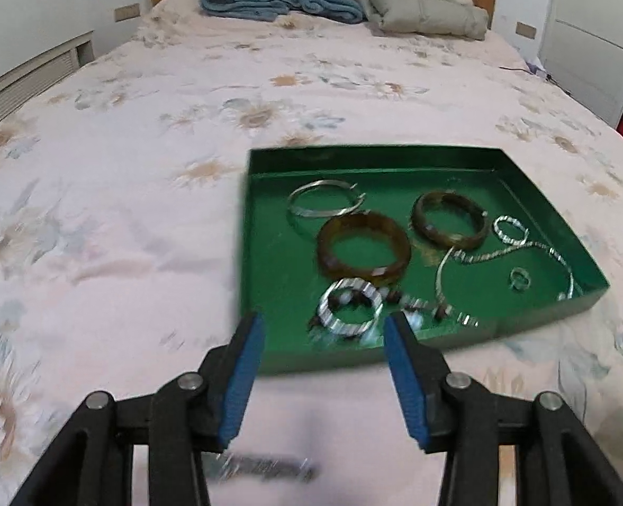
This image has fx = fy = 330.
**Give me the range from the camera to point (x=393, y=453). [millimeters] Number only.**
155

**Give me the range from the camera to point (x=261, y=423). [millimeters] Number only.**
169

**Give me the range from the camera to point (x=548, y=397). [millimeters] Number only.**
62

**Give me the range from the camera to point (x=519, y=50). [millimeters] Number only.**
1432

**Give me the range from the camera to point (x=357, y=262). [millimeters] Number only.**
250

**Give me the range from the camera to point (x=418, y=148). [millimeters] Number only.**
327

